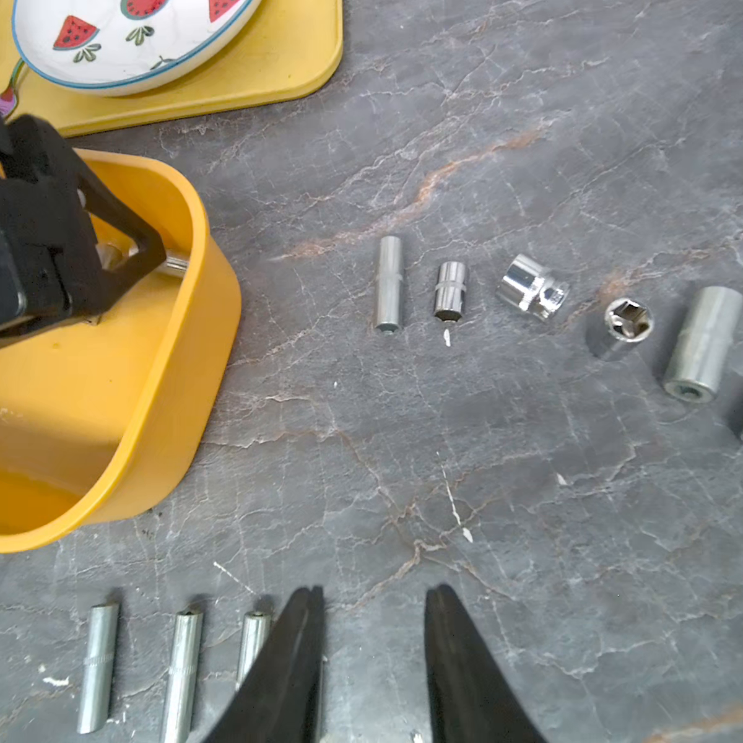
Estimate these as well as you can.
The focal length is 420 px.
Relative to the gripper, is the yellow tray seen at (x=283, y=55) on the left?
yes
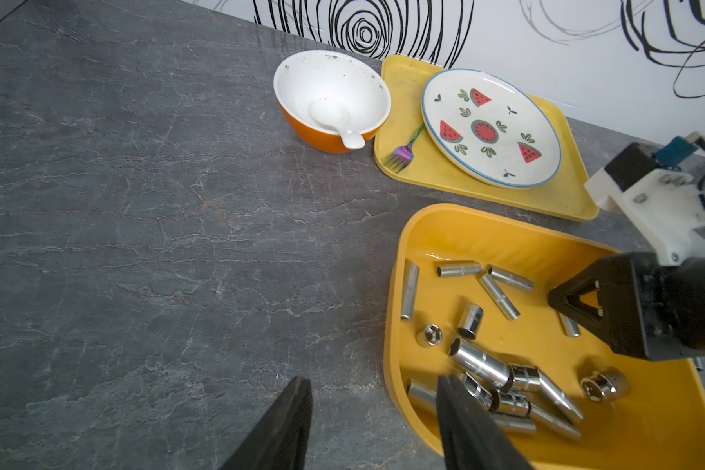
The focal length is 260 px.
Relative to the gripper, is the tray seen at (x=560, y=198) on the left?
no
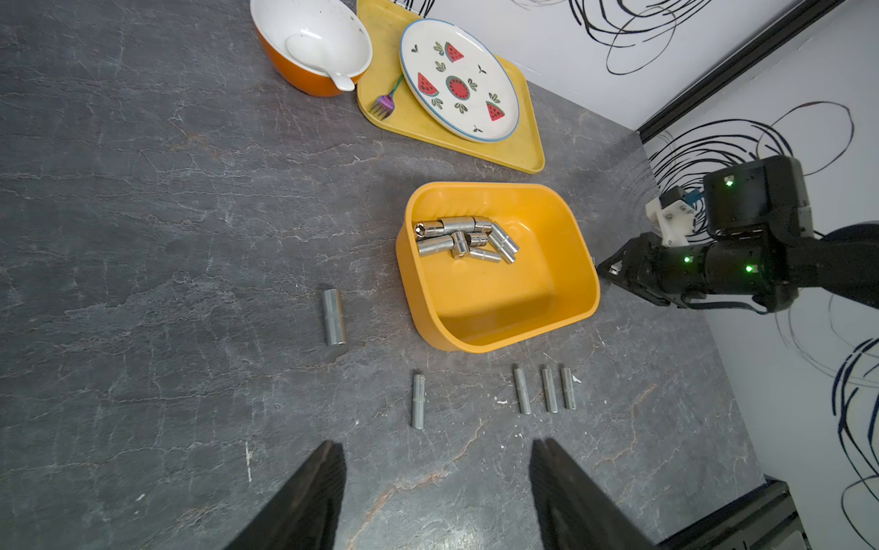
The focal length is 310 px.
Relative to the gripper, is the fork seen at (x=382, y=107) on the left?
yes
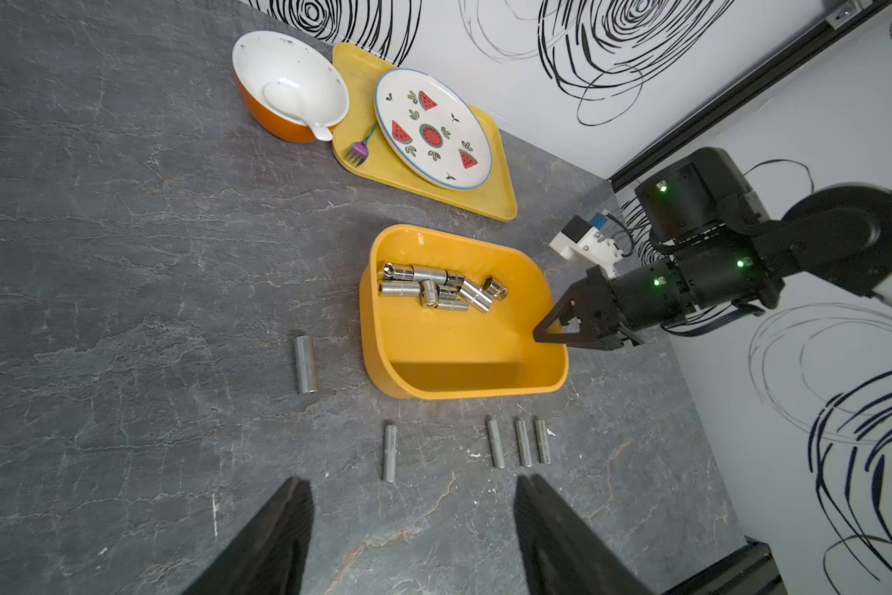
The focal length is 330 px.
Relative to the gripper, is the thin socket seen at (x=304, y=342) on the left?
yes
